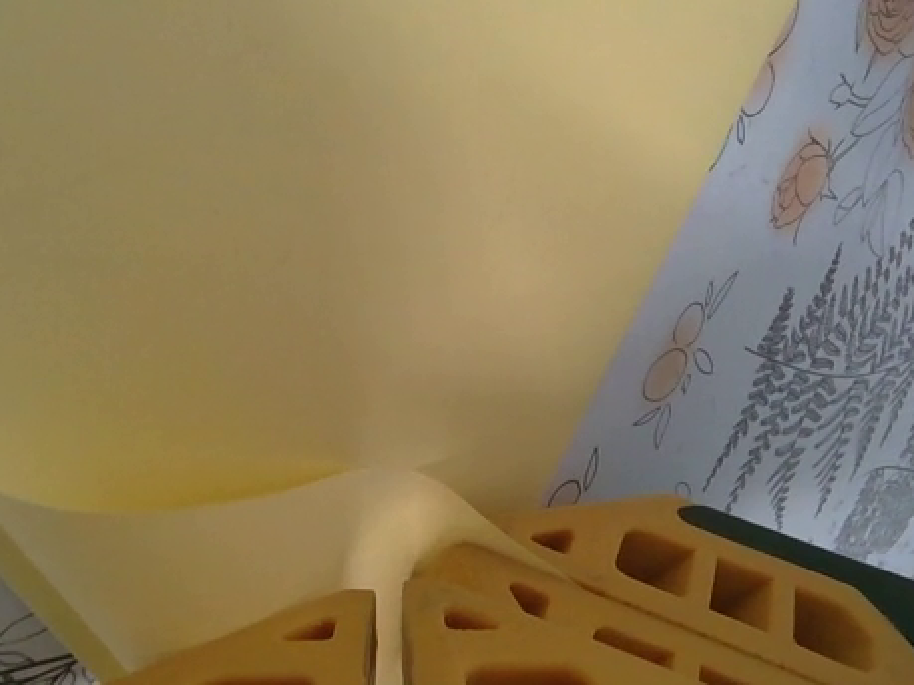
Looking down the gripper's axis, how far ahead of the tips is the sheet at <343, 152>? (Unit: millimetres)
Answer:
11 millimetres.
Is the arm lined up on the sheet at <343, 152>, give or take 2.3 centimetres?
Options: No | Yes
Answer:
No
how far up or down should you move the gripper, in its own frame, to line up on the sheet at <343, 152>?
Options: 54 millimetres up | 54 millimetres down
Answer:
54 millimetres up
